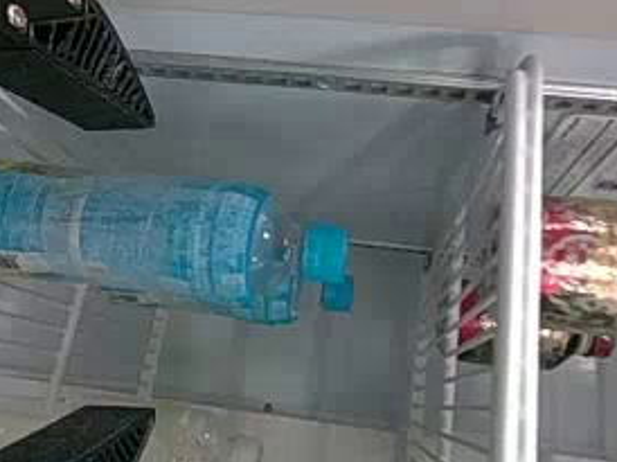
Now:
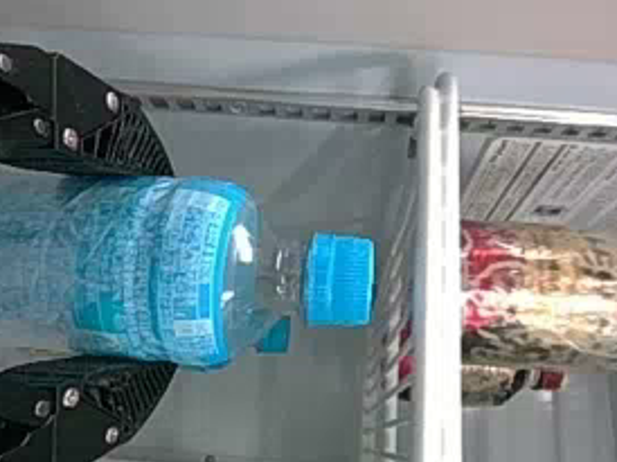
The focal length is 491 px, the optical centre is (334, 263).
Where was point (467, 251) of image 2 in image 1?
[544, 224]
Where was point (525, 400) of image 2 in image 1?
[573, 365]
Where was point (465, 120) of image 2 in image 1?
[542, 98]
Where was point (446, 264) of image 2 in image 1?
[529, 236]
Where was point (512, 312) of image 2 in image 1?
[582, 281]
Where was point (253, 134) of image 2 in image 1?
[335, 107]
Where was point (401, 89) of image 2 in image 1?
[483, 68]
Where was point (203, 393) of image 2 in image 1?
[263, 347]
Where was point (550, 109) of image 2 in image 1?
out of view
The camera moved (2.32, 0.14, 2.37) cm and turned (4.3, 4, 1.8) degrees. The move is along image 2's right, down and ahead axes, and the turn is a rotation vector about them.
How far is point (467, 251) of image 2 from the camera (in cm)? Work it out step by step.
Match in image 1: (544, 224)
Lens distortion: small
Without the rotation = (544, 224) rotated by (-4.3, -4, -1.8) degrees = (503, 256)
Disparity in x = 503 - 467 = 36 px
Pixels from centre = 503 - 334 = 169 px
Depth = (focal length · move right - pixels from centre · move ahead) / disparity = (491 · 2.32 - 169 · 2.37) / 36 = (1139.12 - 400.53) / 36 = 738.59 / 36 = 20.5 cm
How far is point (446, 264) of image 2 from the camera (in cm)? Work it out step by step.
Match in image 1: (529, 236)
Lens distortion: small
Without the rotation = (529, 236) rotated by (-4.3, -4, -1.8) degrees = (490, 268)
Disparity in x = 490 - 446 = 44 px
Pixels from centre = 490 - 334 = 156 px
Depth = (focal length · move right - pixels from centre · move ahead) / disparity = (491 · 2.32 - 156 · 2.37) / 44 = (1139.12 - 369.72) / 44 = 769.4 / 44 = 17.5 cm
